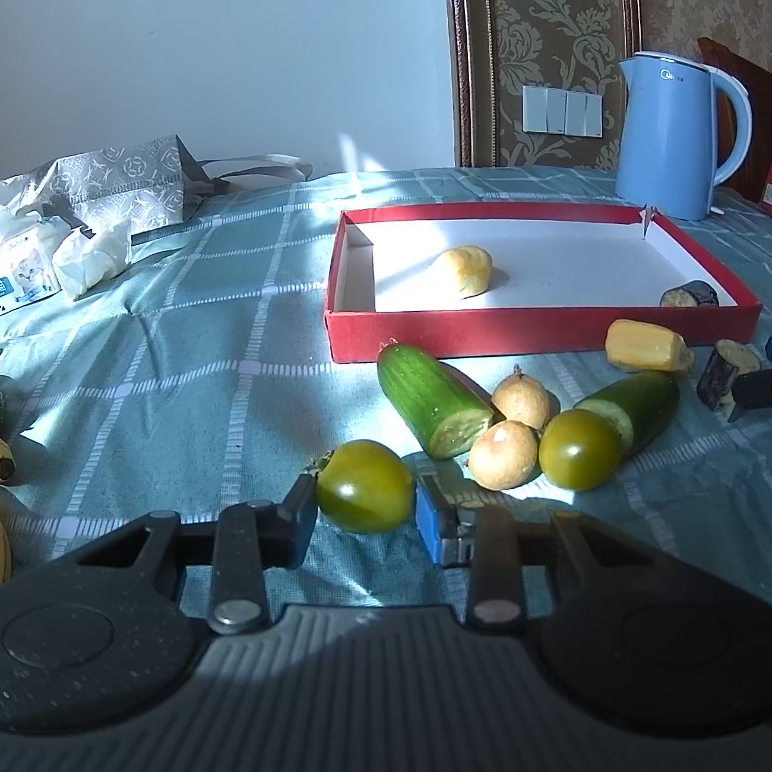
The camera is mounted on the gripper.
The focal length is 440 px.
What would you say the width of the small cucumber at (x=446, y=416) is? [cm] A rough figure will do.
I'd put it at 3 cm.
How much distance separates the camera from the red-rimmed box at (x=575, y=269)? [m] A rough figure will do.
Approximately 0.33 m.
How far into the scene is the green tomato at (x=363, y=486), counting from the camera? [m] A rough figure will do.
Maybe 0.14 m.
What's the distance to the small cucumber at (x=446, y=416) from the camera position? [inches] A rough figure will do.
7 in or so.
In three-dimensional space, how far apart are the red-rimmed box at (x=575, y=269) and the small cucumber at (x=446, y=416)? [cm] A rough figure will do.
My estimate is 23 cm.
